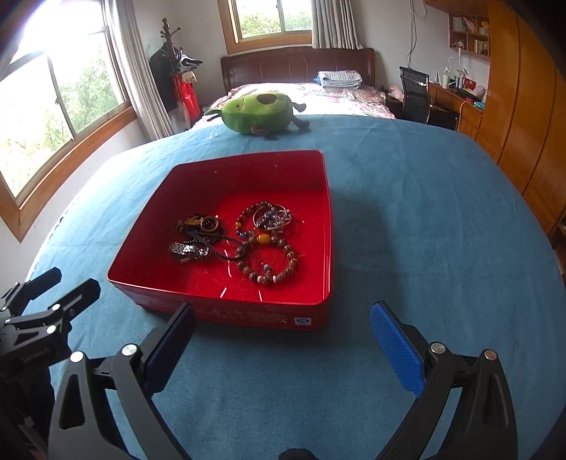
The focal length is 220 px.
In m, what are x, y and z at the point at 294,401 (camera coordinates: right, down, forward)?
(0.011, 0.148, 0.162)

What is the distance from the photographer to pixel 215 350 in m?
0.200

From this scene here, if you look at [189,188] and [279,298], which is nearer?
[279,298]

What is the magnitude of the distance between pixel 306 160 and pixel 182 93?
225.7cm

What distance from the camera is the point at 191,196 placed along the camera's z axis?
362 mm

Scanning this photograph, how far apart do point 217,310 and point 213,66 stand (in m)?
2.907

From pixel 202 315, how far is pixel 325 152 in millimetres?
369

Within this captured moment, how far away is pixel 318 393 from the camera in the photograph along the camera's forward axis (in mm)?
164

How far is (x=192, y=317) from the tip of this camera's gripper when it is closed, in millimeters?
56

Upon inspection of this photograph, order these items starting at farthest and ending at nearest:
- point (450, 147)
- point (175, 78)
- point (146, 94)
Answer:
point (175, 78) → point (146, 94) → point (450, 147)

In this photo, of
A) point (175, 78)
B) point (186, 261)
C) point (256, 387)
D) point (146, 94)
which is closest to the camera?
point (256, 387)

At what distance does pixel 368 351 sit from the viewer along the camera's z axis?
18.2 cm

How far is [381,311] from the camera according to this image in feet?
0.311

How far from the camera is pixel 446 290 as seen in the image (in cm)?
20.4

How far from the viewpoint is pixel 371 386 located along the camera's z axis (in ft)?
0.524

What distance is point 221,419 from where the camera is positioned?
6.02 inches

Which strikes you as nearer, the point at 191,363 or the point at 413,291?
the point at 191,363

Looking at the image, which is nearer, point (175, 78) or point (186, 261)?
point (186, 261)

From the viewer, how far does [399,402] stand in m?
0.142

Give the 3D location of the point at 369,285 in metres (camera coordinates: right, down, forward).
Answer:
(0.098, 0.049, 0.227)

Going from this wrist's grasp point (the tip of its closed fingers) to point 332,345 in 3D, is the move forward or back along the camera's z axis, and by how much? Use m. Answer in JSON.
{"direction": "forward", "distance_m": 0.063}

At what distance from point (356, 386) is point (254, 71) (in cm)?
285.0

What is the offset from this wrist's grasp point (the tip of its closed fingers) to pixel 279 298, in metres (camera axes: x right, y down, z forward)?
(-0.004, 0.025, 0.103)

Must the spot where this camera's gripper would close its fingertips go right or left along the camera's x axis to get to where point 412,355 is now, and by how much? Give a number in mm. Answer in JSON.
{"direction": "right", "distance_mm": 47}

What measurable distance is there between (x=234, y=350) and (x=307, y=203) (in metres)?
0.225

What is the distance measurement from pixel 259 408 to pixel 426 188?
407 mm

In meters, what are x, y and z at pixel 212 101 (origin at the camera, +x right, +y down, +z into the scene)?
(-0.892, -1.780, 2.242)
